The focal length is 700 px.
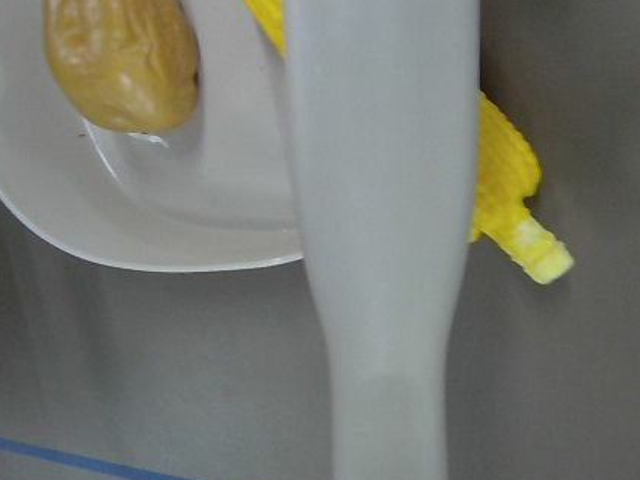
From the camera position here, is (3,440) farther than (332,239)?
Yes

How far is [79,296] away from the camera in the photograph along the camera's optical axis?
45.1 centimetres

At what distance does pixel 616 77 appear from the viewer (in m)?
0.252

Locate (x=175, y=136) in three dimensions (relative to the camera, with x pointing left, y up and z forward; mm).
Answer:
(74, 53, 362)

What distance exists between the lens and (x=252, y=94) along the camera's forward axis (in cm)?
33.1

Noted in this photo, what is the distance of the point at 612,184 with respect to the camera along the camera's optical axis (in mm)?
263

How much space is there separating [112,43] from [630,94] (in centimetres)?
21.6

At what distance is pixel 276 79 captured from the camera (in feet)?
1.049

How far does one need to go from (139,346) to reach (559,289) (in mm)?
261

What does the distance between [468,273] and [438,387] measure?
19.5 cm

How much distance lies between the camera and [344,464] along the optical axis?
11.6 centimetres

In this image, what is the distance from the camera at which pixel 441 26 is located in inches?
4.15

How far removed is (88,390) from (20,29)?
0.236 metres

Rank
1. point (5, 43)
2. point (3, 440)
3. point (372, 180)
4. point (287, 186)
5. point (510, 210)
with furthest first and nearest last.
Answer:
point (3, 440)
point (5, 43)
point (287, 186)
point (510, 210)
point (372, 180)

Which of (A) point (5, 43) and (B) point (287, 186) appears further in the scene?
(A) point (5, 43)

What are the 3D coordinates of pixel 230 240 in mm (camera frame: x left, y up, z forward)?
(44, 0, 343)

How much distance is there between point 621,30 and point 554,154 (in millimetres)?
50

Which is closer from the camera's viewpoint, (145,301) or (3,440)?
(145,301)

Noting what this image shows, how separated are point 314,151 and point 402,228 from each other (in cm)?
1.8

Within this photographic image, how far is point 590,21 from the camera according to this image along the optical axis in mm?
252

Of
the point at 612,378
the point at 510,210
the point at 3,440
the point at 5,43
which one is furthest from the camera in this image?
the point at 3,440

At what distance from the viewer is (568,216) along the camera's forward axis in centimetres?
27.4

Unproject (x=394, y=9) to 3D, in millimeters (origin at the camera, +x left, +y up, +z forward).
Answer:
(-11, 34, 104)
